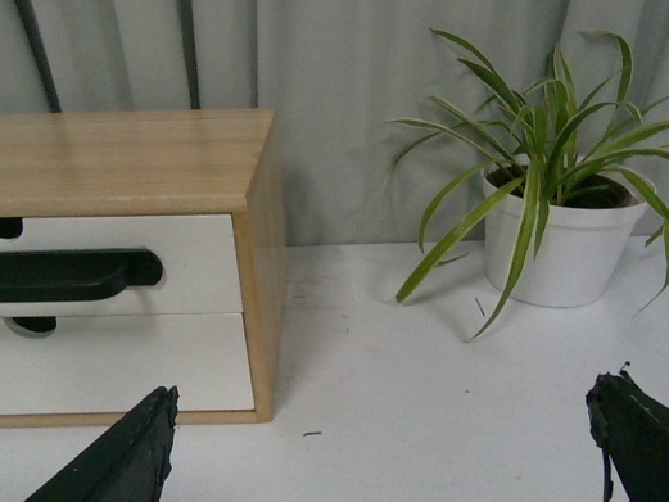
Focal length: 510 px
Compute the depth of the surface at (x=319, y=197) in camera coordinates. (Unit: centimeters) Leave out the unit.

65.9

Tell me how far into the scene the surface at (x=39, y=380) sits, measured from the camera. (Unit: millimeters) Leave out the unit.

392

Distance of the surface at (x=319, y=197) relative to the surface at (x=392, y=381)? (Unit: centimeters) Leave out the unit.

27.8

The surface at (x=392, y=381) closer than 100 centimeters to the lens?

Yep

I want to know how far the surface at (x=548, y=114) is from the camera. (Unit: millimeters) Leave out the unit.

584

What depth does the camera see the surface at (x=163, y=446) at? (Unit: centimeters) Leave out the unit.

9.2

